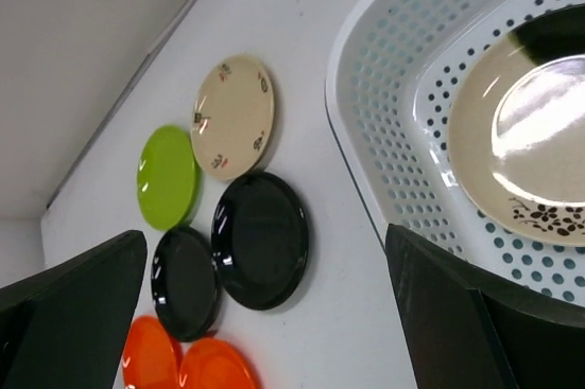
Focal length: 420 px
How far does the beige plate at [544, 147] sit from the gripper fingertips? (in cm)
Estimated at 23.0 centimeters.
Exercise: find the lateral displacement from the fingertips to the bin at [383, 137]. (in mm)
It's 85 millimeters right.
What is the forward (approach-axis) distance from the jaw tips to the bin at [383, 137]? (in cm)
Still 15.0 centimeters.
